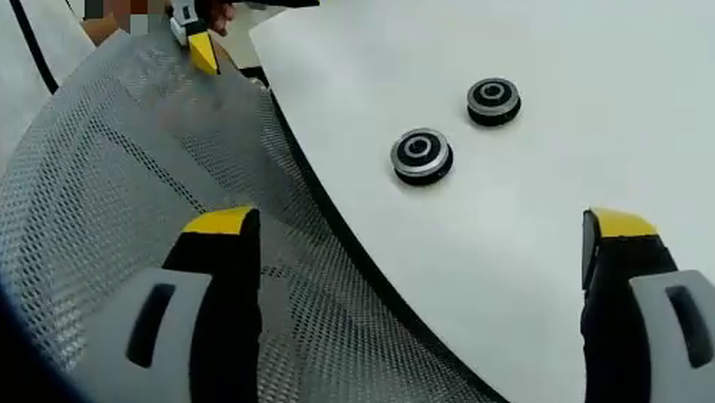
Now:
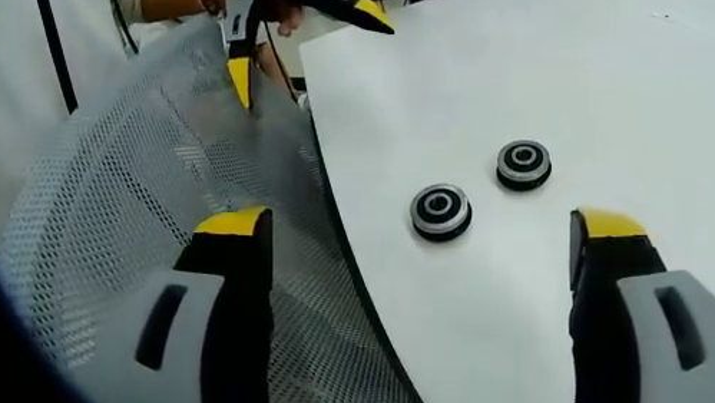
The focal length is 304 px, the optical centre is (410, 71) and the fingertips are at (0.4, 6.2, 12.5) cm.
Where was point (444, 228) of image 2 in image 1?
[427, 171]
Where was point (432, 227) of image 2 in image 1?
[414, 170]
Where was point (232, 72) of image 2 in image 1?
[195, 46]
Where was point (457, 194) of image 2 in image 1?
[436, 136]
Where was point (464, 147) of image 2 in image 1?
[431, 91]
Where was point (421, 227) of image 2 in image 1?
[404, 171]
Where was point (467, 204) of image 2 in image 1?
[447, 145]
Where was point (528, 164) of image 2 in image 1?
[497, 98]
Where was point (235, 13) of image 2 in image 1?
[182, 5]
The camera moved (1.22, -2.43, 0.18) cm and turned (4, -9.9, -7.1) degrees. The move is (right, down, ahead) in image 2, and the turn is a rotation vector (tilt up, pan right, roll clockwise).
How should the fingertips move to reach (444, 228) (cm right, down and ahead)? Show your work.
Same point in image 1: (427, 171)
Lens distortion: too large to triangulate
Estimated depth ≈ 18.4 cm
Right of the camera ≈ 2.3 cm
Down from the camera ≈ 10.6 cm
Offset = (right, down, depth) − fingertips = (2.3, 10.6, 18.4) − (0.4, 6.2, 12.5) = (1.9, 4.4, 5.9) cm
Between the fingers? no
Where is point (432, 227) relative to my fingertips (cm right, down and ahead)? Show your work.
Same point in image 1: (414, 170)
Lens distortion: too large to triangulate
Estimated depth ≈ 18.6 cm
Right of the camera ≈ 1.5 cm
Down from the camera ≈ 10.5 cm
Offset = (right, down, depth) − fingertips = (1.5, 10.5, 18.6) − (0.4, 6.2, 12.5) = (1.1, 4.3, 6.1) cm
Between the fingers? no
